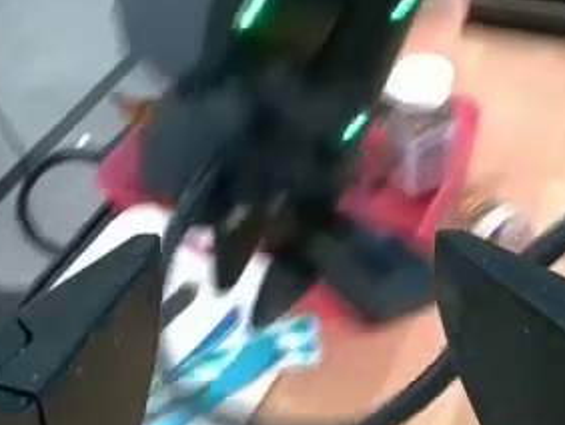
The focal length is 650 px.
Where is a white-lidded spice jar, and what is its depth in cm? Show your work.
Position in the image: (419, 83)
Edges: (418, 55), (418, 195)
Size in pixels = 195 − 55 = 140 px
True size ≈ 10.5 cm
Distance = focal length × true size / size in pixels = 650 × 10.5 / 140 = 48.8 cm
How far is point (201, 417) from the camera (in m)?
0.416
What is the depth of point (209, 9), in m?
0.207
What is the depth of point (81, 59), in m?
2.297
